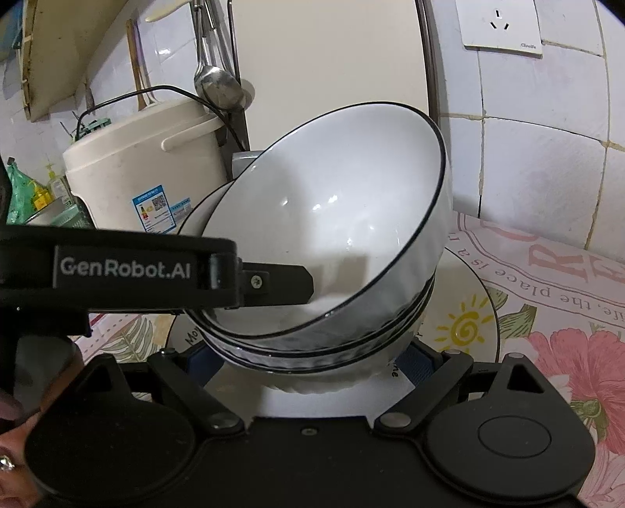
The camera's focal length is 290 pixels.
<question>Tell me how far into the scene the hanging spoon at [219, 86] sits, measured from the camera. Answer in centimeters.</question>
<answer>Estimated at 34.4 cm.</answer>
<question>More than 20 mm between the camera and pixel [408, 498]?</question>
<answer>yes</answer>
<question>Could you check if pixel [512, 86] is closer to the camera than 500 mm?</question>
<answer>yes</answer>
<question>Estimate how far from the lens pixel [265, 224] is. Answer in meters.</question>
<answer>That's 0.153 m.</answer>
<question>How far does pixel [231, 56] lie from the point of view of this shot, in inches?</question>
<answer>13.7 in, roughly.</answer>
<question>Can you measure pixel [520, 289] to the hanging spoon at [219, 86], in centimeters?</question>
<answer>About 44.9 cm apart.</answer>
